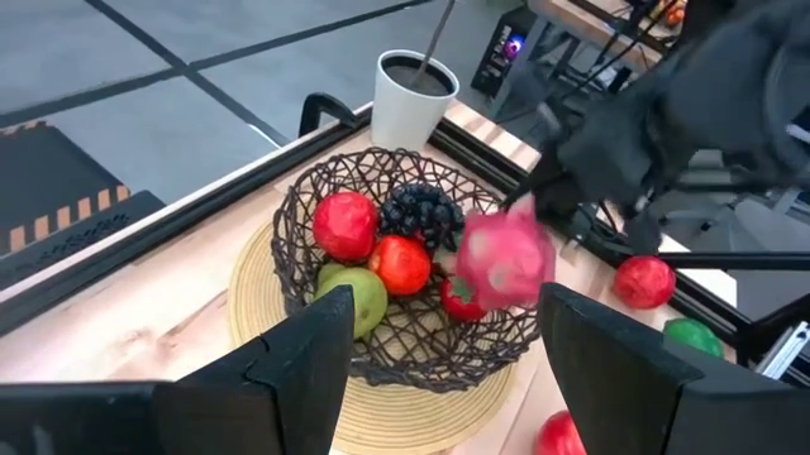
the white pot seen at 406,111 depth from viewpoint	62.8 cm
the red apple seen at 344,223 depth from viewpoint	45.9 cm
the basket seen at 425,351 depth from viewpoint	48.5 cm
